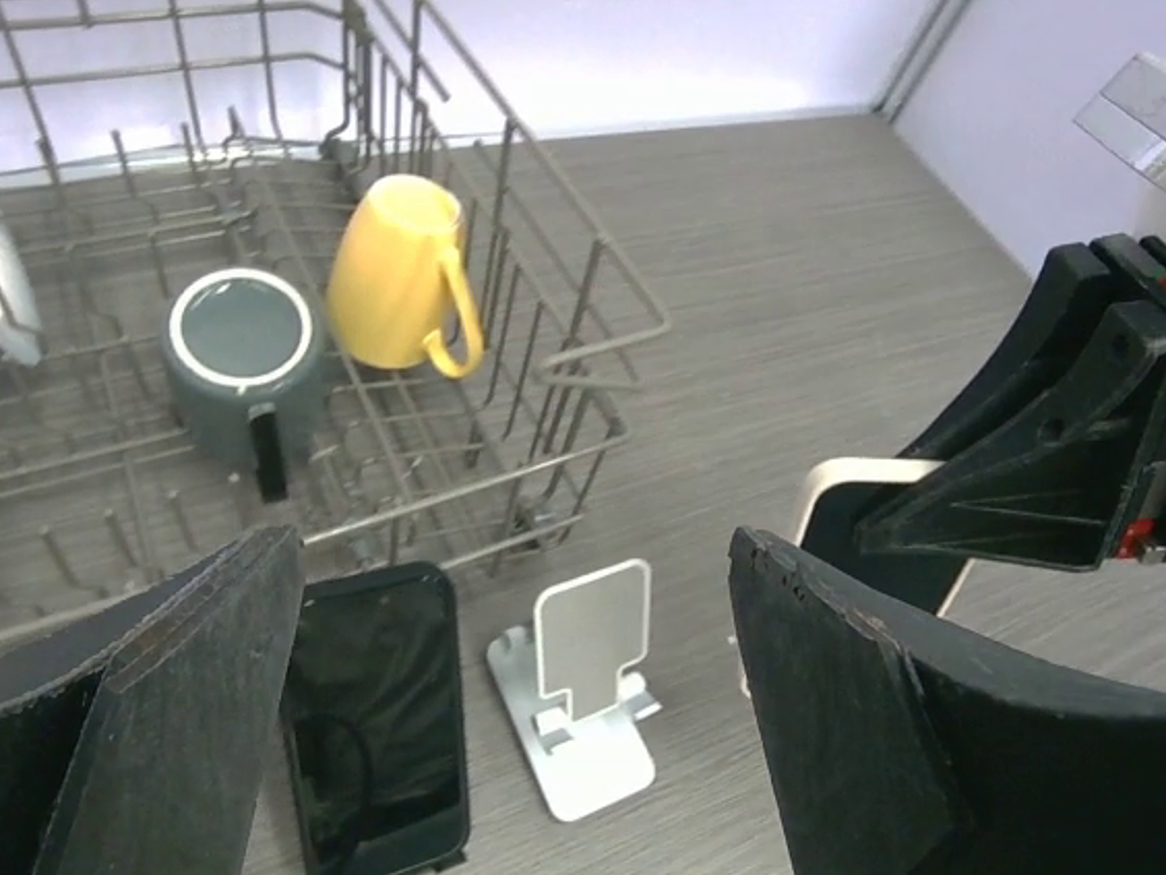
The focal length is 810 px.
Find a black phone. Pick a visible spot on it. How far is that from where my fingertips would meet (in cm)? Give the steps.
Where the fingertips would meet: at (515, 546), depth ≈ 14.9 cm
Black phone: at (373, 691), depth ≈ 33.0 cm
Forward = object depth - fingertip depth = 33.0 - 14.9 = 18.1 cm
Right of the fingertips ≈ -6.2 cm
Down from the fingertips ≈ 8.1 cm
Total distance = √(forward² + right² + down²) = √(18.1² + (-6.2)² + 8.1²) = 20.8 cm
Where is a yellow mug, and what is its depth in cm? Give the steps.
Pixel: (395, 282)
Edge pixels: (381, 178), (411, 364)
Size in the image = √((411 - 381)² + (364 - 178)²) = 188 px
Actual size ≈ 11.8 cm
Distance from the camera = focal length × actual size / size in the image = 810 × 11.8 / 188 = 50.8 cm
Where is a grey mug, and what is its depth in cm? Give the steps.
Pixel: (244, 338)
Edge pixels: (239, 467), (246, 269)
Size in the image = √((246 - 239)² + (467 - 269)²) = 198 px
Actual size ≈ 11.3 cm
Distance from the camera = focal length × actual size / size in the image = 810 × 11.3 / 198 = 46.2 cm
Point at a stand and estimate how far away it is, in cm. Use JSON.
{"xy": [575, 706], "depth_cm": 42.6}
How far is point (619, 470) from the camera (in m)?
0.581
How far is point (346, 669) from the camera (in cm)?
32.2
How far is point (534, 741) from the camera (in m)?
0.459
